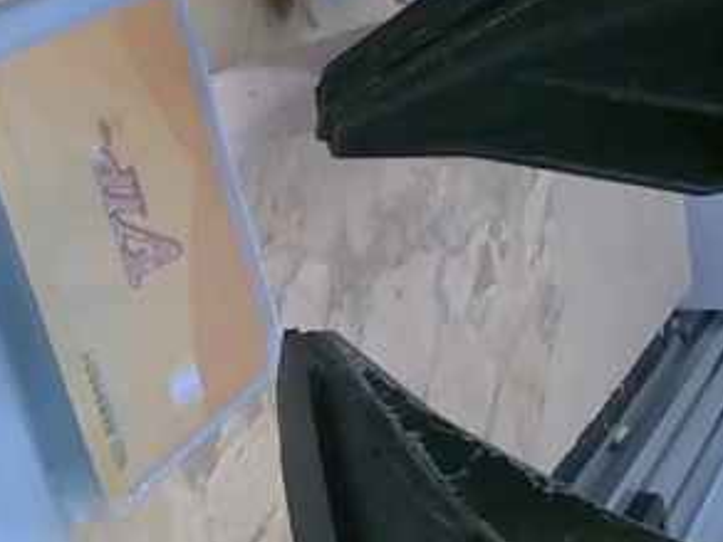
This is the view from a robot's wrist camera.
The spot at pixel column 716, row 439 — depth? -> 67.4 cm
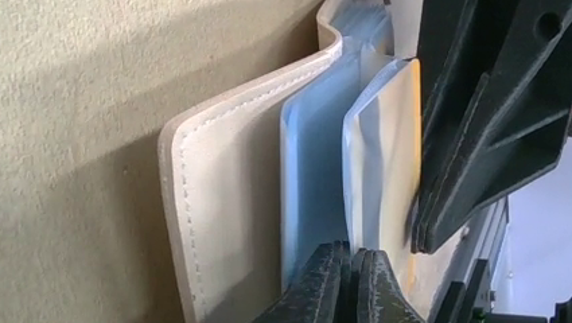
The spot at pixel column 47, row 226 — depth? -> 11.8 cm
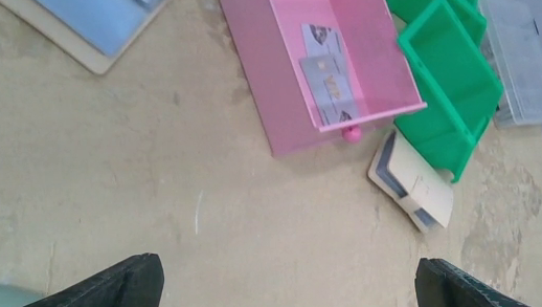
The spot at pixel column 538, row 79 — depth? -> 67.9 cm
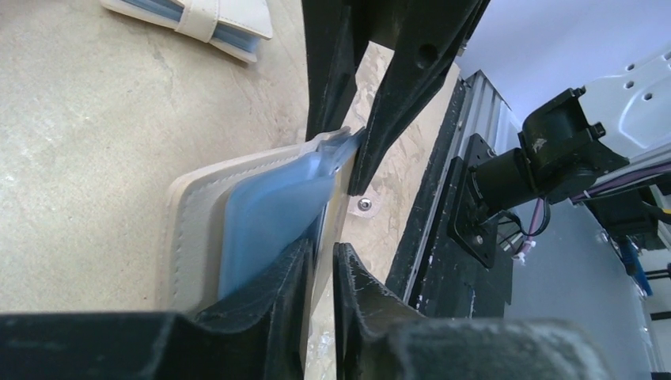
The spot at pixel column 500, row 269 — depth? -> 38.8 cm
